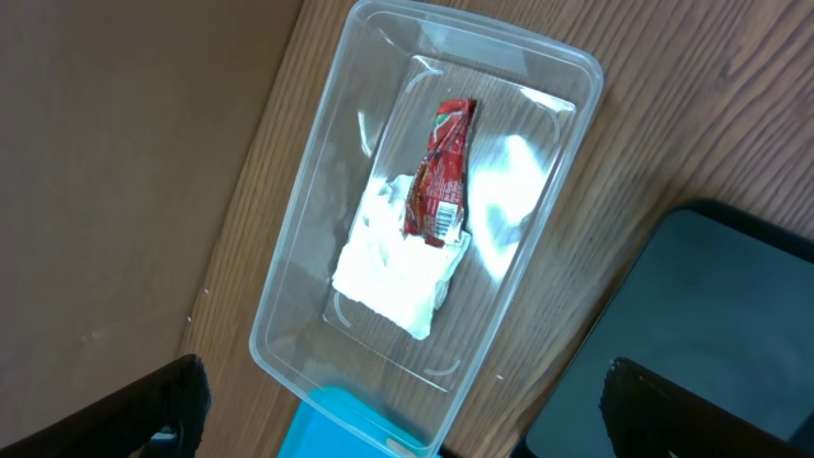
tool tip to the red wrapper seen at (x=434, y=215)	0.266 m
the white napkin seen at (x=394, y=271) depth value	0.389 m
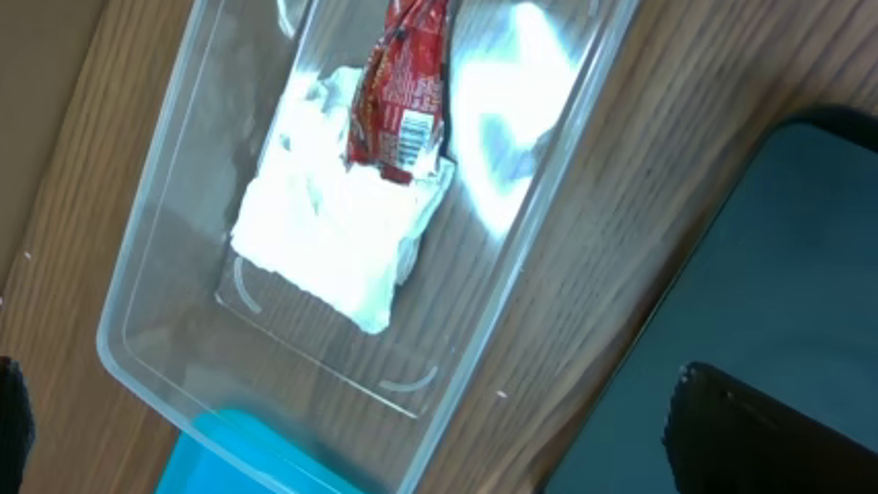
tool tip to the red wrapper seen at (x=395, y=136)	0.267 m
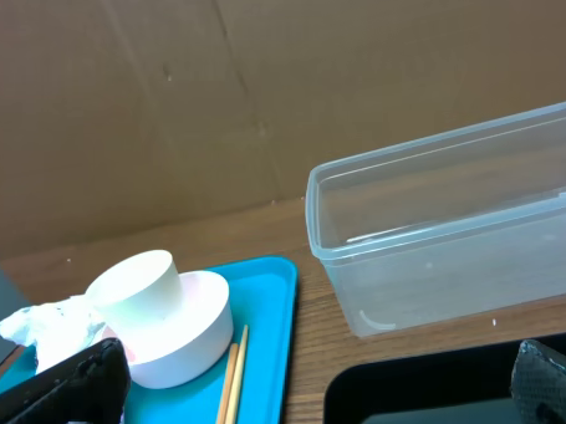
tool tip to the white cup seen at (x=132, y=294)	0.274 m
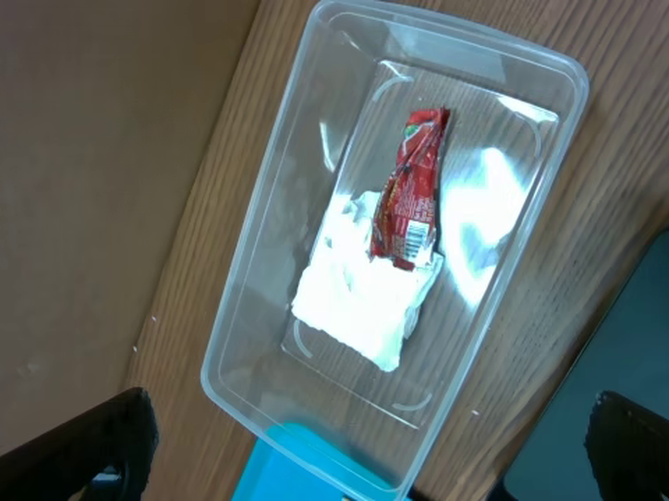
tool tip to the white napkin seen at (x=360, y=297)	0.308 m
